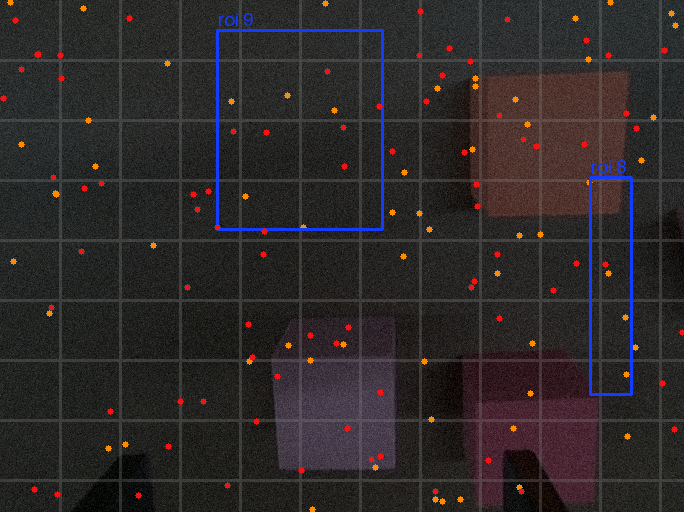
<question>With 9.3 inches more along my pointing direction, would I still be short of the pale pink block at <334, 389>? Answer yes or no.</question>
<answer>No</answer>
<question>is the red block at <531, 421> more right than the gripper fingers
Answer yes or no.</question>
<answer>Yes</answer>
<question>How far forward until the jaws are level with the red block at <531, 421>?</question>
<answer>Approx. 4.9 inches</answer>
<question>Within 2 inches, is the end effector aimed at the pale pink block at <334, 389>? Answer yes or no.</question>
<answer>Yes</answer>
